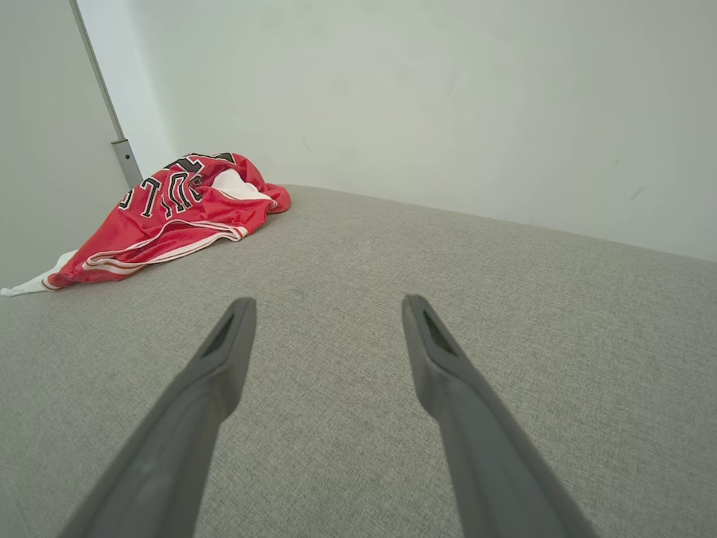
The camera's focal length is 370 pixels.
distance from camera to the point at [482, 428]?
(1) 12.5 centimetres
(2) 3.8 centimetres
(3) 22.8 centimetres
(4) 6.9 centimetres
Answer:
4
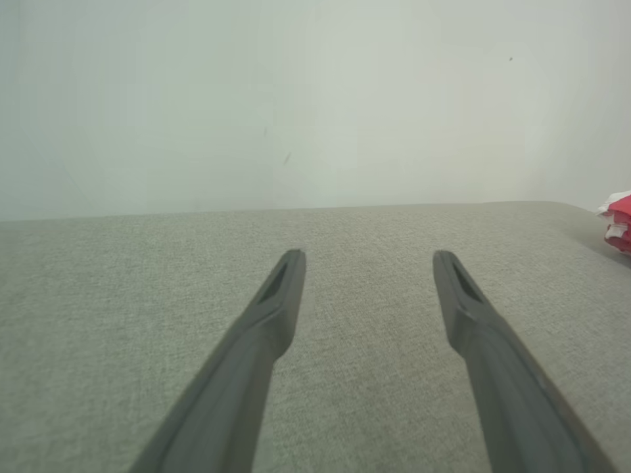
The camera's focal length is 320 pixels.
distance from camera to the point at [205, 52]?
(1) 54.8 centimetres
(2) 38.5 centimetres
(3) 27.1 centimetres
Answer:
2
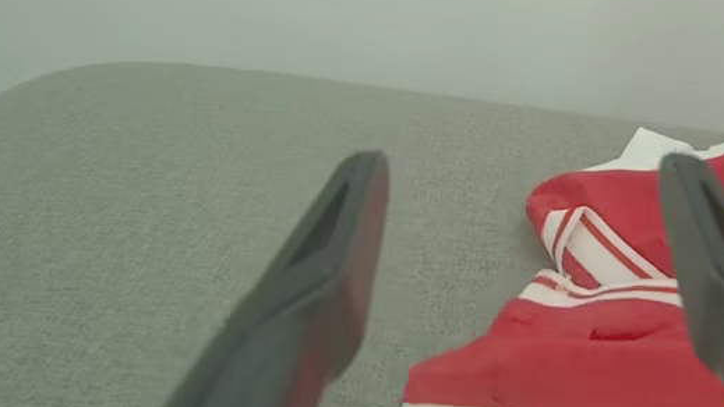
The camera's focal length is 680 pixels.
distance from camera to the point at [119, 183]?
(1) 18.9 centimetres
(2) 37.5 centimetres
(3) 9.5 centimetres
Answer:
2
